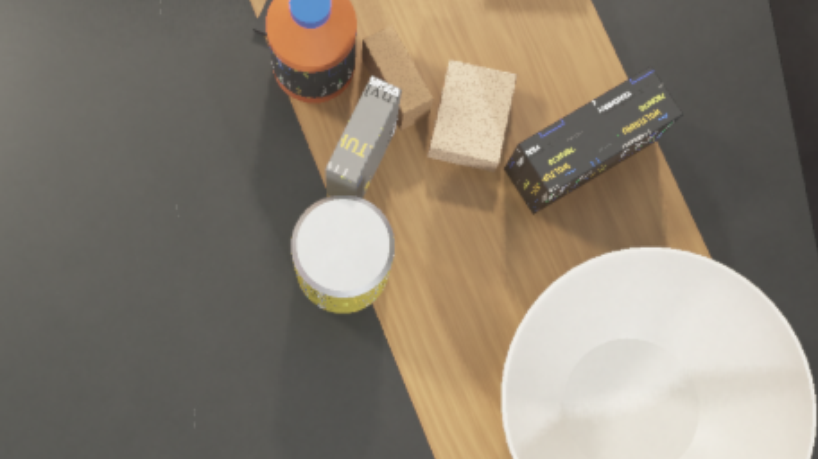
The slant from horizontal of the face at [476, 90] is 0 deg.
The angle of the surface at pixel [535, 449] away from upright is 40 deg.
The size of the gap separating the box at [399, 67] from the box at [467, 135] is 0.006 m.
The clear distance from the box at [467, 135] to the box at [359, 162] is 0.030 m.
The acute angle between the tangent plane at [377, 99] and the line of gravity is 90 deg.
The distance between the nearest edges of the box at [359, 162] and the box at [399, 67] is 0.005 m.
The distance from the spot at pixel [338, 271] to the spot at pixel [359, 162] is 0.079 m.
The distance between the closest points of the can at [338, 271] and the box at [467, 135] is 0.076 m.
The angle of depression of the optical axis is 79 deg.
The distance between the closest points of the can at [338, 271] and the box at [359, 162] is 0.006 m.
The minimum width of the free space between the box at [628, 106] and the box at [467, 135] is 0.007 m.
